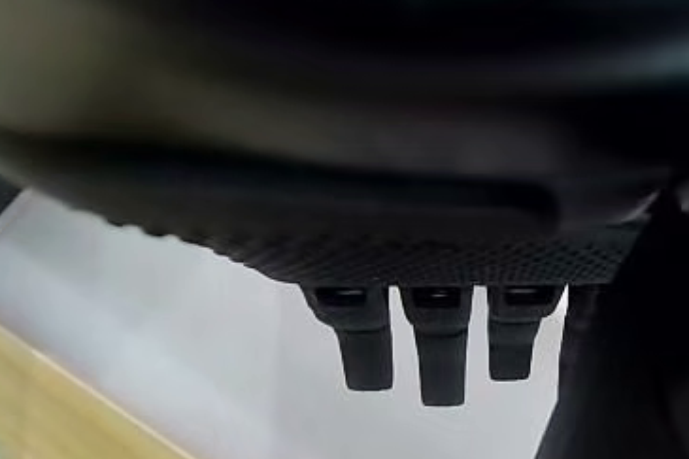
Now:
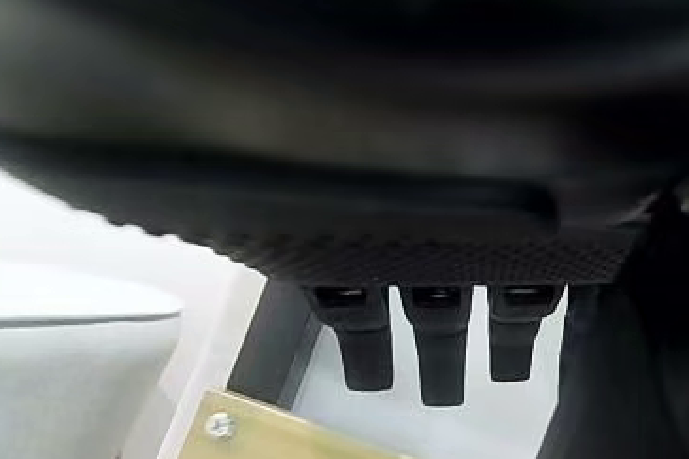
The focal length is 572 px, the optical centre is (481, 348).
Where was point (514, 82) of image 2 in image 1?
on the gripper
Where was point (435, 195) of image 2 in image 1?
on the gripper
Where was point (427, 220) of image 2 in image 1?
on the gripper
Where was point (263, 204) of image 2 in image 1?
on the gripper
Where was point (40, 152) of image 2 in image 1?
on the gripper
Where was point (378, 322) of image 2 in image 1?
on the gripper
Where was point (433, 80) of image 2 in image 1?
on the gripper
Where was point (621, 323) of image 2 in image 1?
on the gripper
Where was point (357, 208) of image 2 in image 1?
on the gripper
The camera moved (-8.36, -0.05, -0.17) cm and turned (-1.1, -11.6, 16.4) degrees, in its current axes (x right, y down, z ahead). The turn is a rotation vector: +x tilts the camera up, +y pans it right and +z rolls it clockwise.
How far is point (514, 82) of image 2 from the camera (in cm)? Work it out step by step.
Same point in image 1: it moves with the camera, so can't triangulate
Depth ≈ 5.1 cm
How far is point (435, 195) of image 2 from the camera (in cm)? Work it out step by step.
Same point in image 1: it moves with the camera, so can't triangulate
Depth ≈ 6.2 cm
